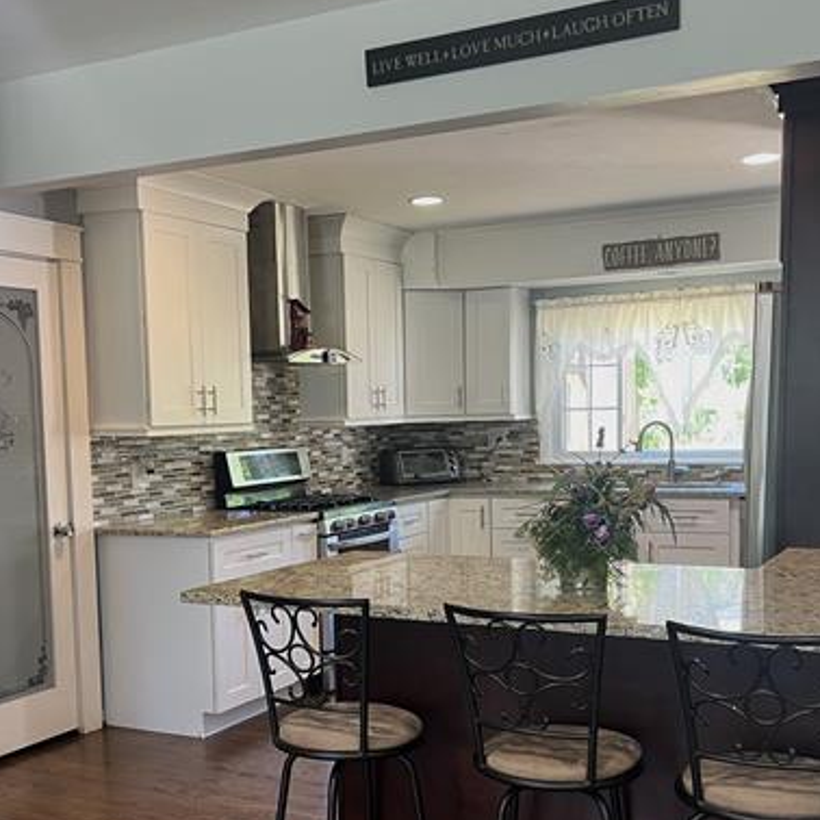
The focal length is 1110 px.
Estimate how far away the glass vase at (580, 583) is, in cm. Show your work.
Opposite edges: (558, 583), (608, 583)
Physical size ≈ 13.0 cm
Apparent size = 608 − 558 = 50 px
Depth = focal length × physical size ÷ apparent size = 1110 × 13.0 ÷ 50 = 288.6 cm
